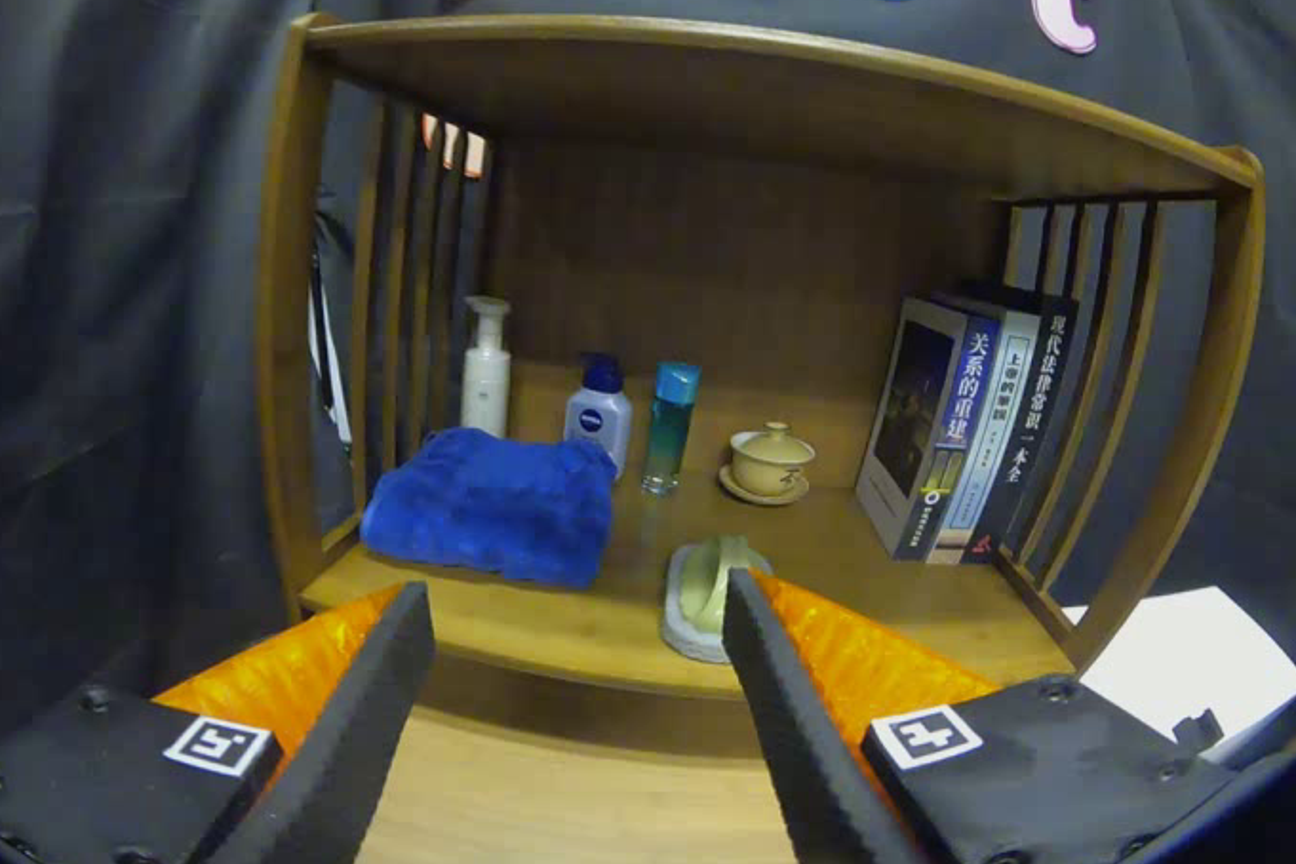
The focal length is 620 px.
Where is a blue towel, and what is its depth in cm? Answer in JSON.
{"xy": [493, 503], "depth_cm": 42.3}
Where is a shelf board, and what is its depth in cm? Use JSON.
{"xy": [552, 630], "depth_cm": 35.9}
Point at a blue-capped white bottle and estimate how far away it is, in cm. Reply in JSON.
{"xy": [594, 412], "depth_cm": 58.7}
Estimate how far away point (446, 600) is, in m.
0.38
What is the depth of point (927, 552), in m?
0.46
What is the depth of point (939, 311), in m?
0.48
